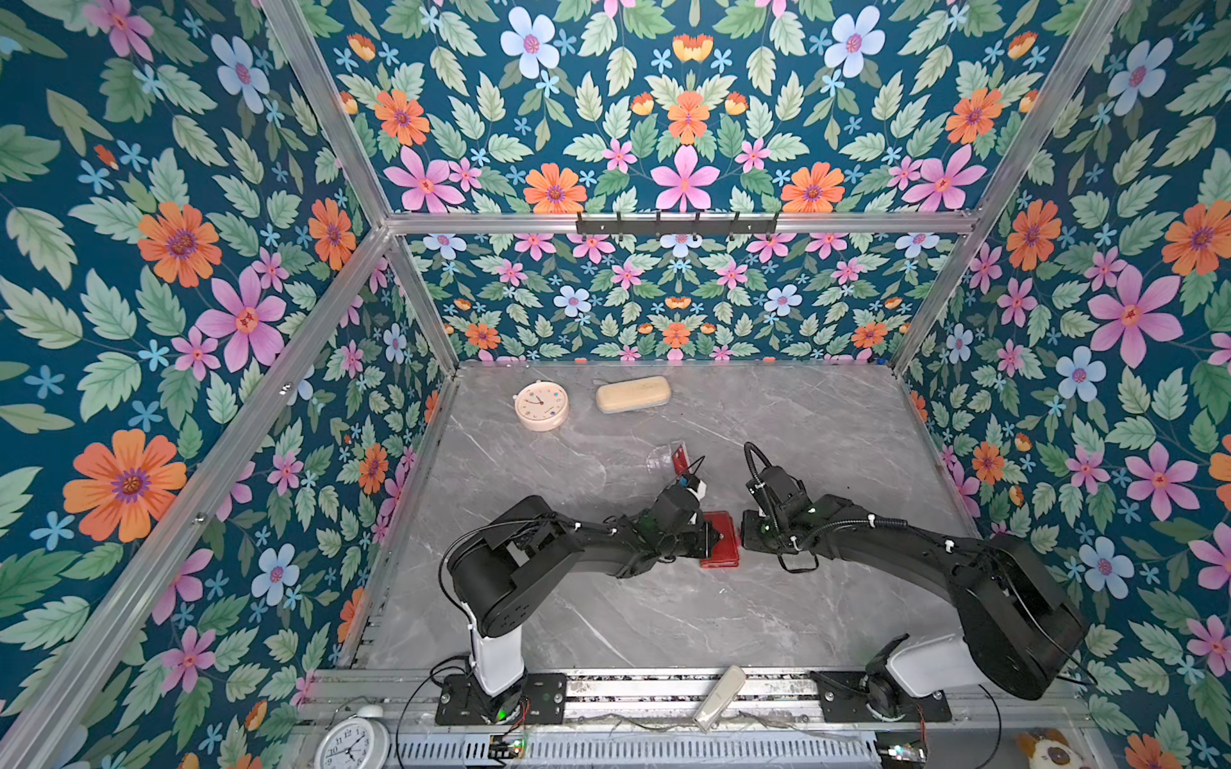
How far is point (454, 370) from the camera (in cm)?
125.3
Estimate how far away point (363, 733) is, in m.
0.702
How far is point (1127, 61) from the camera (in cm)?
67.3
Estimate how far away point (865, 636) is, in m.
0.819
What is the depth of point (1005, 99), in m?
0.791
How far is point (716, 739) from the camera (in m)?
0.725
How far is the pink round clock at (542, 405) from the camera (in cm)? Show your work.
Edge pixels: (513, 405), (570, 405)
Physical size ≈ 13.8 cm
Size in the image = 570 − 513 = 57 px
Focal length ≈ 470 px
Depth = focal length × physical size ÷ size in the image = 470 × 13.8 ÷ 57 = 113.8 cm
